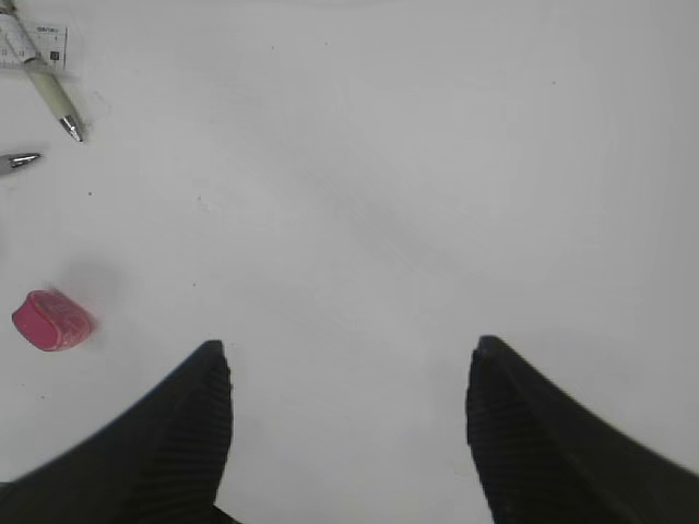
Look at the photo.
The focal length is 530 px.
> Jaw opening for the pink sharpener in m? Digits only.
0.039
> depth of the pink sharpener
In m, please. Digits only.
0.310
